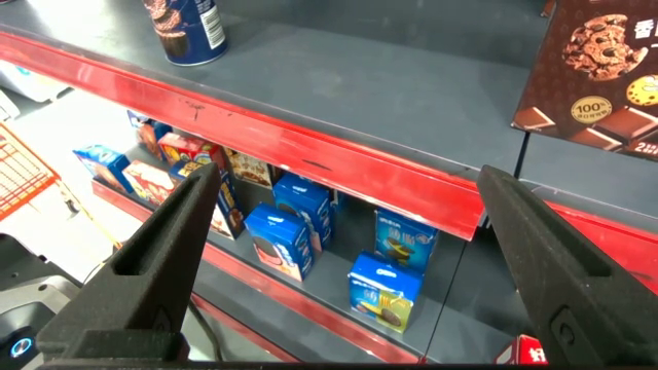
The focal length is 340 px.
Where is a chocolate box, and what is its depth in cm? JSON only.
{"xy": [588, 106], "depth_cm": 20.8}
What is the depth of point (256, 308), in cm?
78.3
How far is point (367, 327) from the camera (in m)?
0.576
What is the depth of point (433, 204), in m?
0.243
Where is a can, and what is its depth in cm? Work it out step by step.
Location: (186, 19)
Opposite edges: (158, 36), (219, 16)
Size in pixels = √((219 - 158)² + (36 - 16)²) = 64 px
True size ≈ 6.4 cm
Depth = focal length · true size / size in pixels = 340 · 6.4 / 64 = 34.0 cm
